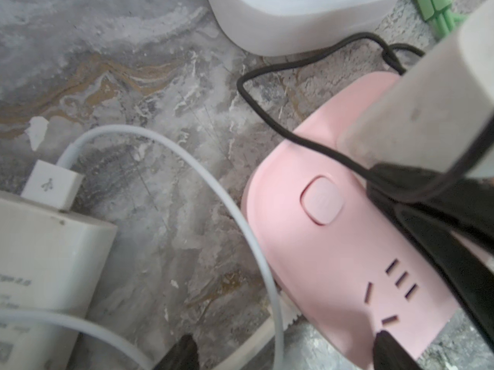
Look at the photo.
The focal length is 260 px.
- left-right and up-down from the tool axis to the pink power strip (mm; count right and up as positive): [29, 18]
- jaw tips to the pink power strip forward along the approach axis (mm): 12
